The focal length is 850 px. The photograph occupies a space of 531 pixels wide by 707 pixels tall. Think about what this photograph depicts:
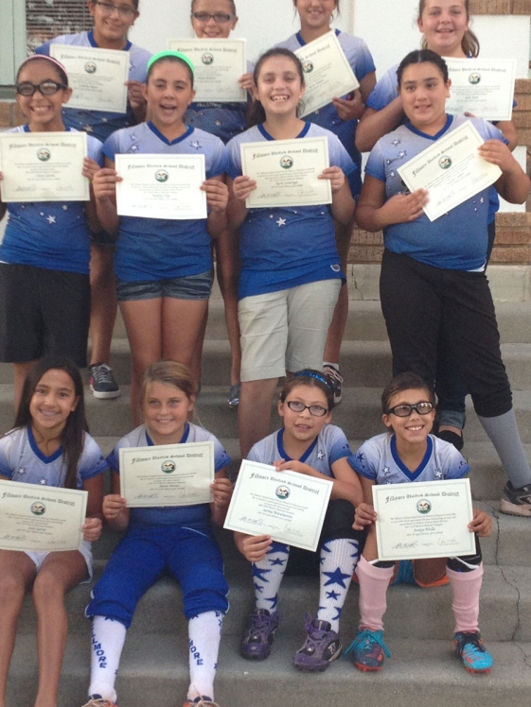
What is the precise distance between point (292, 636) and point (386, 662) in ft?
1.13

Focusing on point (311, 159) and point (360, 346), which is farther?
point (360, 346)

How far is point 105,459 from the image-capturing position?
10.3 feet

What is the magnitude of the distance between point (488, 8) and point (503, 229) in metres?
1.26

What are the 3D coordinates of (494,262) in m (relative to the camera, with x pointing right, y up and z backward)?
(1.35, 0.54, -5.00)

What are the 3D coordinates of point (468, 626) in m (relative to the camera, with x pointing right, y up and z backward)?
(0.70, -0.94, -2.93)

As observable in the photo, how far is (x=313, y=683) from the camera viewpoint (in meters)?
2.79

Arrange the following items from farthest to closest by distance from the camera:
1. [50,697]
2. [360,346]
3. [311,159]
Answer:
[360,346] → [311,159] → [50,697]

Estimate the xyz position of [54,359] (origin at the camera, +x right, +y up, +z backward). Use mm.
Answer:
(-754, -22, -3036)

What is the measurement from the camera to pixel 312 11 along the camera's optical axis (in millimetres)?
3635

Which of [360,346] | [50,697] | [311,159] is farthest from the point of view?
[360,346]

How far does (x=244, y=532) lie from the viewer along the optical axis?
9.44 feet

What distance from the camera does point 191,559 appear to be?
9.81 feet

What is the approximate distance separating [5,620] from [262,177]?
5.98 ft

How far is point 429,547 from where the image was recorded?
2810mm

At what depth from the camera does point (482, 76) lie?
339 centimetres

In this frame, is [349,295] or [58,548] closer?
[58,548]

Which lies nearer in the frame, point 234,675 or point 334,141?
point 234,675

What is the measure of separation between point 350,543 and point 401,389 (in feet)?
1.82

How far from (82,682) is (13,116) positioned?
11.8 feet

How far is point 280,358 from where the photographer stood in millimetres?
3350

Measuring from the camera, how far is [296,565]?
3181mm

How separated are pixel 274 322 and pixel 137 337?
552mm
